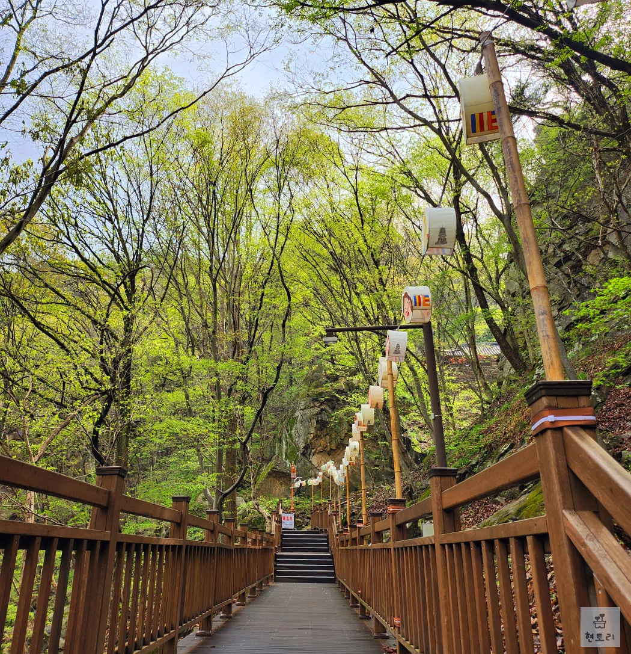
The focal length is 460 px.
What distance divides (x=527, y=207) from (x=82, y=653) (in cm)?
370

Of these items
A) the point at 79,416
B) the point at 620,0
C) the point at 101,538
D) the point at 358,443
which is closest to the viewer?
the point at 101,538

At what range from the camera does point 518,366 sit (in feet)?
39.0

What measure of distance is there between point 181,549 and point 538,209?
1347 centimetres

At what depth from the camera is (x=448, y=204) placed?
1113 cm

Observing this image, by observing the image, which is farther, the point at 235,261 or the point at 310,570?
the point at 310,570

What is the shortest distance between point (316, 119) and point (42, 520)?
1073cm

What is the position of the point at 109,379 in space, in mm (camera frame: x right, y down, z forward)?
(-4262, 1079, 9531)

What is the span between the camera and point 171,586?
402 cm

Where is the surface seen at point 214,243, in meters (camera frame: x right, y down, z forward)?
(-2.82, -2.33, 12.95)

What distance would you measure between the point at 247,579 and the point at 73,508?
489cm

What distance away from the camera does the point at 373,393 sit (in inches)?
354

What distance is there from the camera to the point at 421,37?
25.9 ft

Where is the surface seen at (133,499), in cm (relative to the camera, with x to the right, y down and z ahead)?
(-122, 115, 308)

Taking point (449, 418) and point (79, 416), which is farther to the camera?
point (449, 418)

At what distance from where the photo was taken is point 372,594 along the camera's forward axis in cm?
577

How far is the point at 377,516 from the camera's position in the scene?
615 centimetres

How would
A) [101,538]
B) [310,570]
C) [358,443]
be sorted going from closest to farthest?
[101,538] → [358,443] → [310,570]

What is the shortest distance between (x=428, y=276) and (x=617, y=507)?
1351 cm

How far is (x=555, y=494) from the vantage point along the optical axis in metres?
1.40

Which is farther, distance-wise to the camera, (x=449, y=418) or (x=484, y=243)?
(x=449, y=418)

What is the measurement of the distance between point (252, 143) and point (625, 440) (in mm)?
11241

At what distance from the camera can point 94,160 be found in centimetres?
1021
